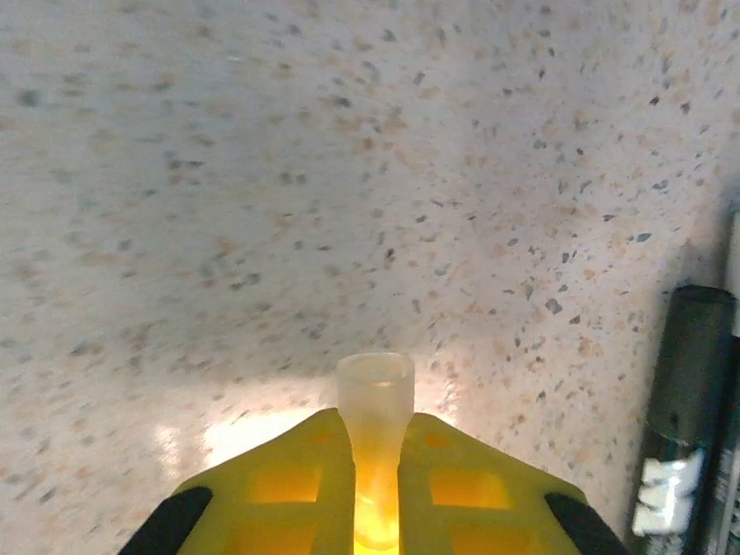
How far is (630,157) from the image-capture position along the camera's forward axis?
106 millimetres

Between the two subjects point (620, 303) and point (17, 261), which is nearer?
point (17, 261)

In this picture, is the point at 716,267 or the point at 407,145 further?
the point at 716,267

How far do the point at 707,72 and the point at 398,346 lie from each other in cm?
9.6

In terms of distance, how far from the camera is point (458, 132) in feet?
0.322

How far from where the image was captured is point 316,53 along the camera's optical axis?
0.090 m

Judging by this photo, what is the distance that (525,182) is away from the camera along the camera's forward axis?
0.103 m

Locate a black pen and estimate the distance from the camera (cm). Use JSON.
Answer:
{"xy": [680, 405], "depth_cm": 11.1}

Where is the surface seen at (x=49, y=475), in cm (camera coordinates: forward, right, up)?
(10.4, -7.5, -4.7)

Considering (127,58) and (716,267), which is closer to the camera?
(127,58)

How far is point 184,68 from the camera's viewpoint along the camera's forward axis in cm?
8.7

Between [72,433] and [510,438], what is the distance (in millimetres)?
109

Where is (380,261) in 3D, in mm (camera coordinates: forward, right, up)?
(103, 3, 3)

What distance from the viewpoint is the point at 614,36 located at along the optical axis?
0.320 feet

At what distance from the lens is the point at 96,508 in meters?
0.109

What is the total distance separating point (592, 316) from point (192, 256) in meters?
0.099

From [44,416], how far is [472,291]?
0.336 feet

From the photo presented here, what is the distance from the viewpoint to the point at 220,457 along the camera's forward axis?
0.110 metres
